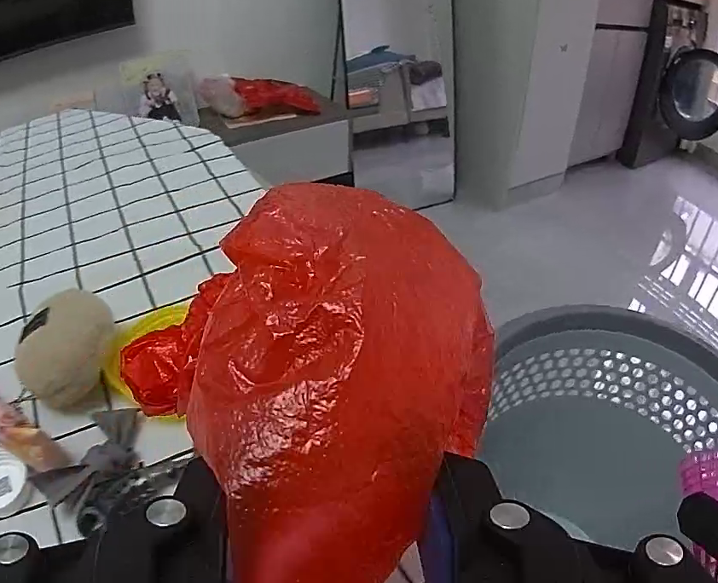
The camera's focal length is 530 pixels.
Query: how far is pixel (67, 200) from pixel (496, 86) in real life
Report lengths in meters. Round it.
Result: 1.5
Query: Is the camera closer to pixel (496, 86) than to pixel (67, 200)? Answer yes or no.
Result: no
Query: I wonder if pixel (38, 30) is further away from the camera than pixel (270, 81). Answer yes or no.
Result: no
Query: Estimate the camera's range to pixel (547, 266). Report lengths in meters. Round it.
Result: 1.6
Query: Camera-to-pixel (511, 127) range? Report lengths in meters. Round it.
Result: 1.7
